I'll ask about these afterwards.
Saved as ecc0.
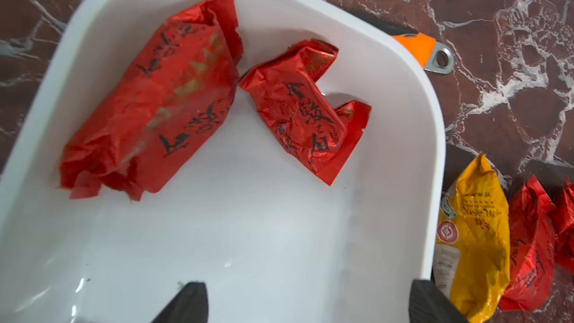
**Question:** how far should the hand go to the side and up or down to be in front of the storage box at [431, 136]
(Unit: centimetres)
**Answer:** right: 6.3 centimetres; up: 1.5 centimetres

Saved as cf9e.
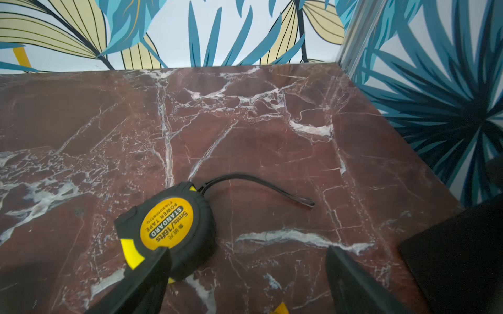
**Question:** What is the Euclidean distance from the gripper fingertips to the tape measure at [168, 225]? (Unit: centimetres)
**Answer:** 7.7 centimetres

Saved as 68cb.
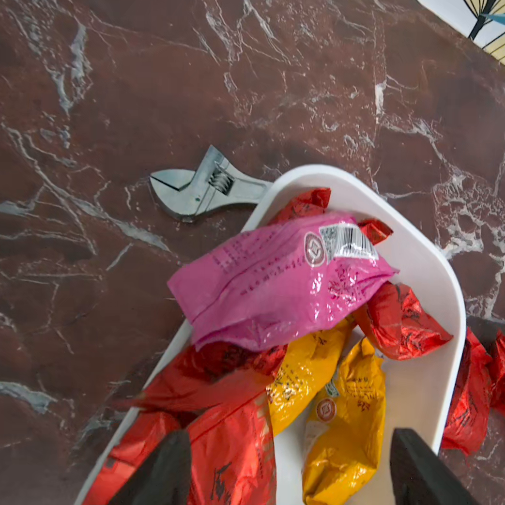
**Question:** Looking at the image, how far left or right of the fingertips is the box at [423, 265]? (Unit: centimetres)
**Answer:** right: 9.8 centimetres

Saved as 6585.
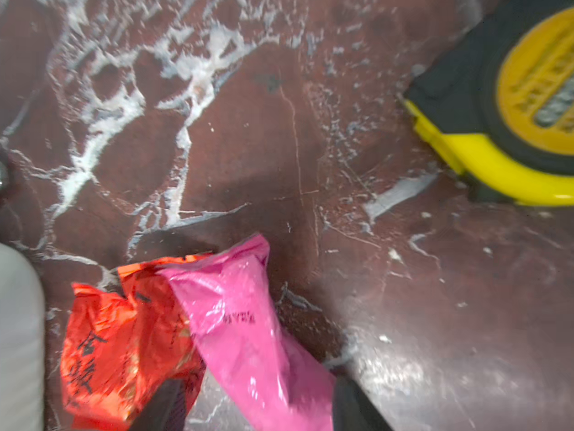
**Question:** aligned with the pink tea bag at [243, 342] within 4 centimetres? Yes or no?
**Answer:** yes

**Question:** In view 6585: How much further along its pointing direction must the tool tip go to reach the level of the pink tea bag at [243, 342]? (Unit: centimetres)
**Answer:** 3.6 centimetres

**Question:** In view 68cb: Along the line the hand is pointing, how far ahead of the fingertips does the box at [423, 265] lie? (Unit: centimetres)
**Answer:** 14.8 centimetres

